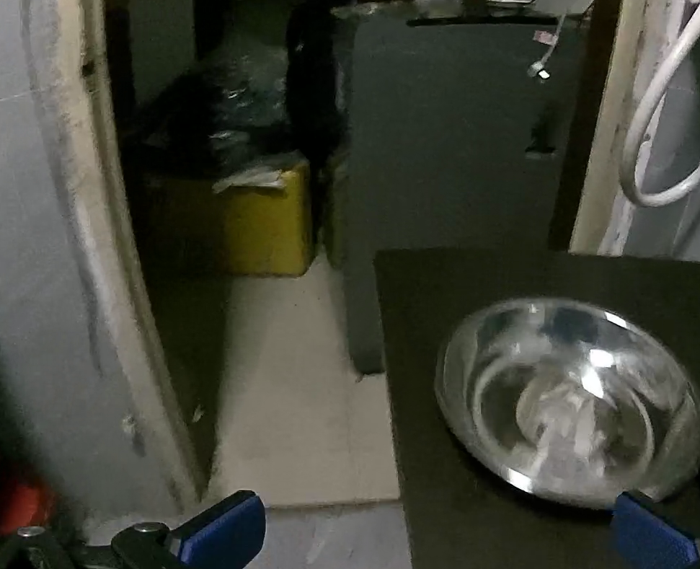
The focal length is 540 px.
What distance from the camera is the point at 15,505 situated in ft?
2.652

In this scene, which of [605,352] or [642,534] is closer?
[642,534]

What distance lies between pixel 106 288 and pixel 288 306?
2.880ft

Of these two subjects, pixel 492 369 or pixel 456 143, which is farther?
pixel 456 143

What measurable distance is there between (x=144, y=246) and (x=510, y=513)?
2.562ft

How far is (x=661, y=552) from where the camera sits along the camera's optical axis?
0.093 m

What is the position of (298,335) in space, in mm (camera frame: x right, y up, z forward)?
(-143, -140, 1496)

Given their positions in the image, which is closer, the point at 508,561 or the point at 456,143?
the point at 508,561

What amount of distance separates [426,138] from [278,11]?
915 millimetres

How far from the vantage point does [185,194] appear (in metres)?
1.523

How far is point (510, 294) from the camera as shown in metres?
0.394

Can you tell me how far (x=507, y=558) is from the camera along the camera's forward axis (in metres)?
0.217

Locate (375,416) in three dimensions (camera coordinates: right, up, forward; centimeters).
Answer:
(5.7, -31.0, 124.7)

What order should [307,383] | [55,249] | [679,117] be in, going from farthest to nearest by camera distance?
[307,383] > [55,249] > [679,117]

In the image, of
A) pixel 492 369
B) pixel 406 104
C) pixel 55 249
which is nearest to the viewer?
pixel 492 369

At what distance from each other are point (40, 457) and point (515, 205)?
1.107 m

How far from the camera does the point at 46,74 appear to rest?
1.876ft

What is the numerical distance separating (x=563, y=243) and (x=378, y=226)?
0.411 m

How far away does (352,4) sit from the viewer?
1.544 meters

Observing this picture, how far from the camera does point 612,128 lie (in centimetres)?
67.2

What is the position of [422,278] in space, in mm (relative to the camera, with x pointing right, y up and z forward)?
(56, 5, 412)

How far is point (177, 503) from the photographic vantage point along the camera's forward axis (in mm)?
1029

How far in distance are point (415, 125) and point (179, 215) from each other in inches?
33.63
